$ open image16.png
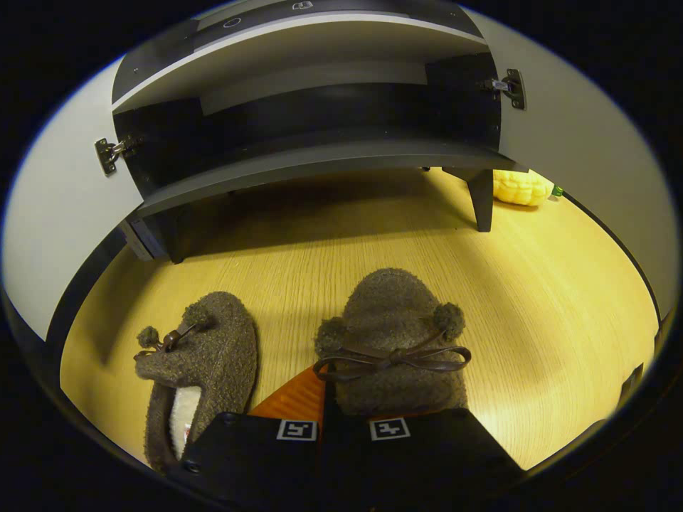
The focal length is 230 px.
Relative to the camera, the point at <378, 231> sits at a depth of 296 millimetres.
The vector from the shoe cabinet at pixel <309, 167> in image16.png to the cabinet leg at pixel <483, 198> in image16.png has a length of 220 millimetres.
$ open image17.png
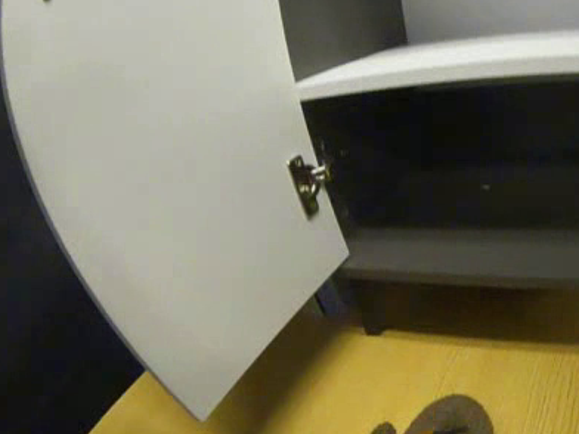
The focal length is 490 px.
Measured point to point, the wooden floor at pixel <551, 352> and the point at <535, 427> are 106 millimetres apart.
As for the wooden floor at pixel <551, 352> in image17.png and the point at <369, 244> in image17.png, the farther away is the point at <369, 244> in image17.png.
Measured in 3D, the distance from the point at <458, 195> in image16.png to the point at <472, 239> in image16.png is 138 millimetres.
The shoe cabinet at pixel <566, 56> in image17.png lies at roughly 270 millimetres from the camera.
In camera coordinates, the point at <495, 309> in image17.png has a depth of 502 millimetres.
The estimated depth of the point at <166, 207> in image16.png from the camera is 207 millimetres.
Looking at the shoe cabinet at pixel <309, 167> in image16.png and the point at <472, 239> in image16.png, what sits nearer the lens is the shoe cabinet at pixel <309, 167> in image16.png.
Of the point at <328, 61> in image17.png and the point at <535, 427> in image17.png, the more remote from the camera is the point at <328, 61> in image17.png.
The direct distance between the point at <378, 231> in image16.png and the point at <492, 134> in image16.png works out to 209 millimetres.
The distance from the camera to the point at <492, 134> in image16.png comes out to 183 millimetres.
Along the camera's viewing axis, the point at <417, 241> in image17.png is 476 millimetres out.
